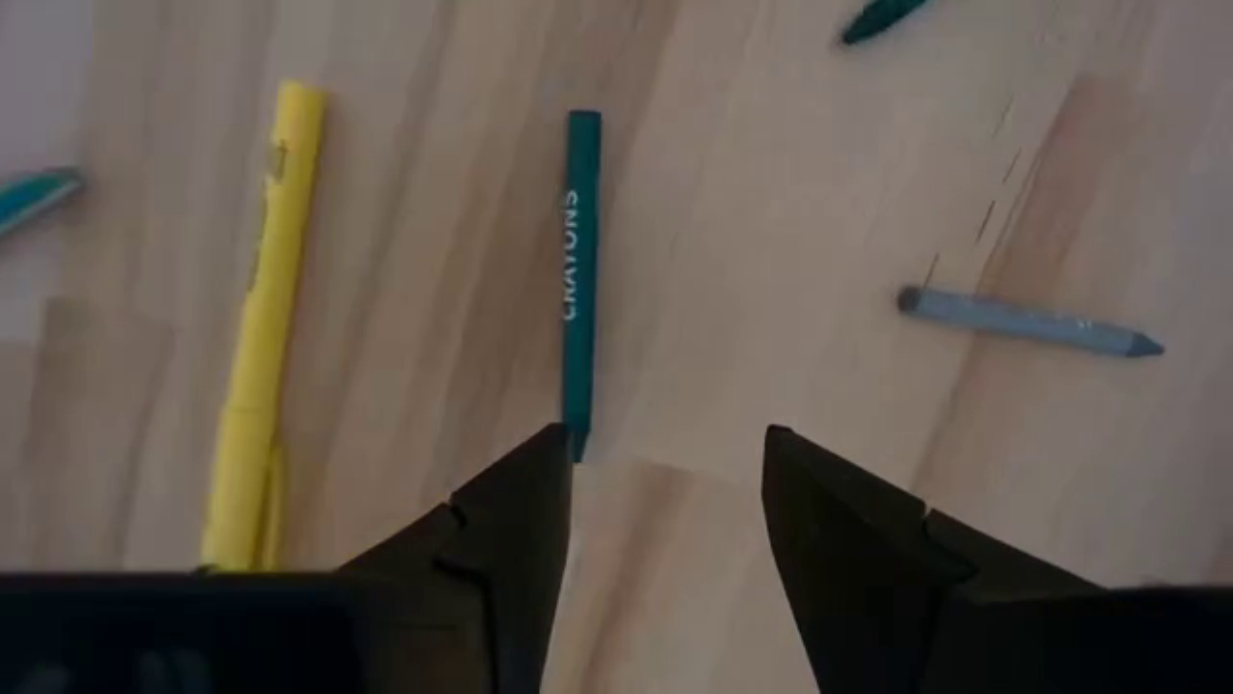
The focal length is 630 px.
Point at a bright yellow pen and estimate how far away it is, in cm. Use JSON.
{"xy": [261, 367], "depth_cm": 14.5}
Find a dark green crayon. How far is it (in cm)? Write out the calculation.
Position in the image: (580, 280)
Endpoints: (576, 461), (583, 110)
Span in pixels = sqrt((583 - 576)^2 + (461 - 110)^2) = 351 px
True span: about 8.8 cm
Distance from the camera = focal length * true span / span in pixels = 630 * 8.8 / 351 = 15.8 cm
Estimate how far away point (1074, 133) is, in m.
0.174
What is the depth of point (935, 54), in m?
0.163
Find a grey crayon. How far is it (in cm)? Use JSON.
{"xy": [1027, 322], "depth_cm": 18.1}
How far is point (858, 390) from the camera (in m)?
0.180
